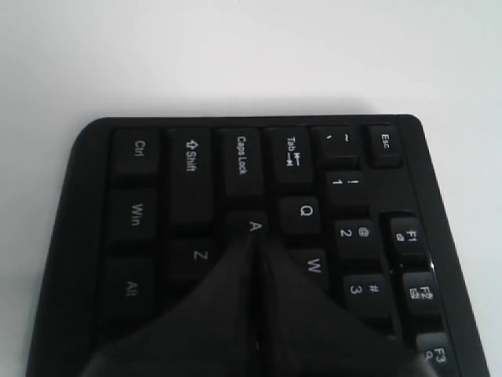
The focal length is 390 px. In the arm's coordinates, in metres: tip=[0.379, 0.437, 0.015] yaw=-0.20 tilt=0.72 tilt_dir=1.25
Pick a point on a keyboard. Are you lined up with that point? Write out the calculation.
Keyboard: at (159, 192)
Where the gripper would land if it went straight down: (245, 288)
Offset right in the picture ≈ -0.033 m
Offset up in the picture ≈ 0.030 m
Picture right, in the arm's axes = (cos(yaw), sin(yaw)) = (cos(-0.20), sin(-0.20)) = (0.980, -0.199)
Picture up, in the arm's axes = (-sin(yaw), cos(yaw)) = (0.199, 0.980)
Move = offset right × picture right + offset up × picture up = -0.033 × (0.980, -0.199) + 0.030 × (0.199, 0.980) = (-0.026, 0.036) m
New position = tip + move = (0.379, 0.437) + (-0.026, 0.036) = (0.353, 0.473) m
Length of the move = √((-0.026)² + 0.036²) = 0.044 m
Lined up (within 0.02 m)? 0.044 ≥ 0.02, so no
